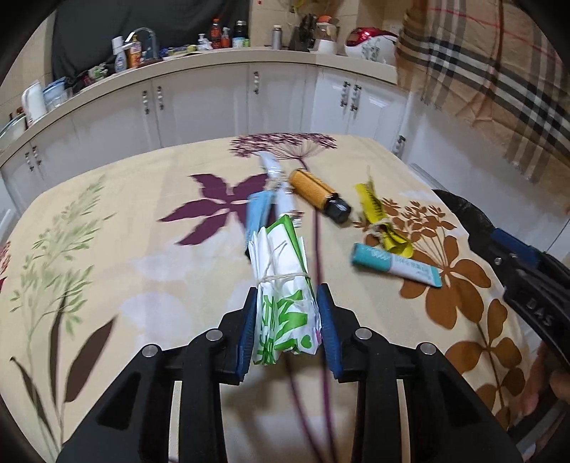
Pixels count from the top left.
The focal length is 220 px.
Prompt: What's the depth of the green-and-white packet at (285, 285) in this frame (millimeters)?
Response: 106 millimeters

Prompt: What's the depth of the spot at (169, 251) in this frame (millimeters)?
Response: 162 millimeters

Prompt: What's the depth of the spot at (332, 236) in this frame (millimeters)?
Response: 186 millimeters

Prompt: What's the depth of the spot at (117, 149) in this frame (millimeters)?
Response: 728 millimeters

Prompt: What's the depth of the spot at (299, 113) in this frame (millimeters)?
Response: 1014 millimeters

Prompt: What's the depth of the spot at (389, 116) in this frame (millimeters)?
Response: 600 millimeters

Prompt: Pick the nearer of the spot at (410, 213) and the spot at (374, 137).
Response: the spot at (410, 213)

